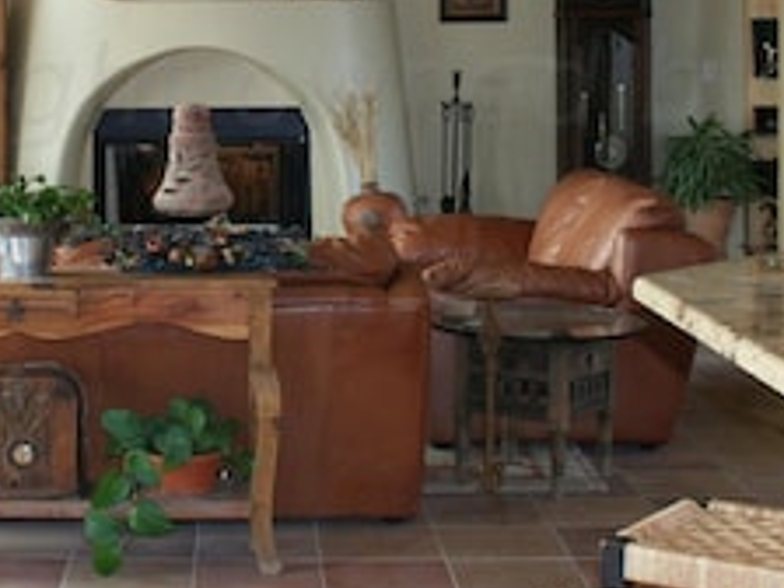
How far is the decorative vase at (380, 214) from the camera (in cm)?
753.5
